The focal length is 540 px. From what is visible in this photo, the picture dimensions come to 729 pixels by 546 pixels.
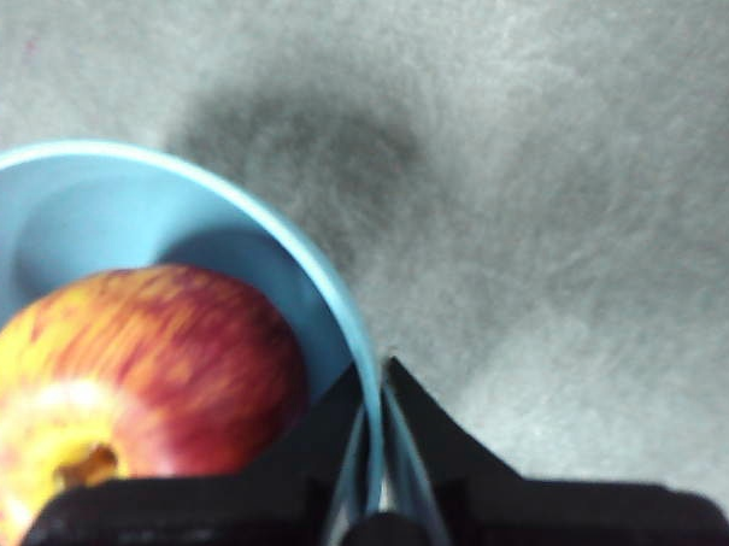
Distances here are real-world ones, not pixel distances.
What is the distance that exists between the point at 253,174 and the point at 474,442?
0.107m

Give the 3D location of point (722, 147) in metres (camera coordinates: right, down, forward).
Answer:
(0.087, -0.030, 0.130)

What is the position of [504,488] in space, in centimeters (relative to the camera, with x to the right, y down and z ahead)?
(1.5, 2.3, 5.7)

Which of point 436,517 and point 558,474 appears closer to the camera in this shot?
point 436,517

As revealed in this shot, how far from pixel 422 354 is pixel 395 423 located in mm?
64

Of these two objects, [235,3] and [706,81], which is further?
[235,3]

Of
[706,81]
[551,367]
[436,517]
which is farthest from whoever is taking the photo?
[551,367]

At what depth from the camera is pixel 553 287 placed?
5.81 inches

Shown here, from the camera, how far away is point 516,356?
154 mm

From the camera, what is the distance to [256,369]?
12.4cm

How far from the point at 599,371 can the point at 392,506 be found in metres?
0.068

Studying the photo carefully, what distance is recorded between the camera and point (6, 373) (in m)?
0.115

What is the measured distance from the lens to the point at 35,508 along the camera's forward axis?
0.374 feet

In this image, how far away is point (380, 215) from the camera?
156mm

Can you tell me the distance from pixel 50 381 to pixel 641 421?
0.146 m

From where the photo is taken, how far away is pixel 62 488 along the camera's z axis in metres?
0.115

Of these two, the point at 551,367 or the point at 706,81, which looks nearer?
the point at 706,81

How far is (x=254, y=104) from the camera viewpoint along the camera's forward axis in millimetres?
160

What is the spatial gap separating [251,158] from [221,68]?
0.089ft

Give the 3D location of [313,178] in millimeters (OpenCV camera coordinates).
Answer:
(-15, -28, 160)

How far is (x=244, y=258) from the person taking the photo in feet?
0.472

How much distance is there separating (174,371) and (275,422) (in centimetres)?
2.5

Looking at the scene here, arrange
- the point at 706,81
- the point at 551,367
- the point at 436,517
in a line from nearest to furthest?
the point at 436,517 → the point at 706,81 → the point at 551,367
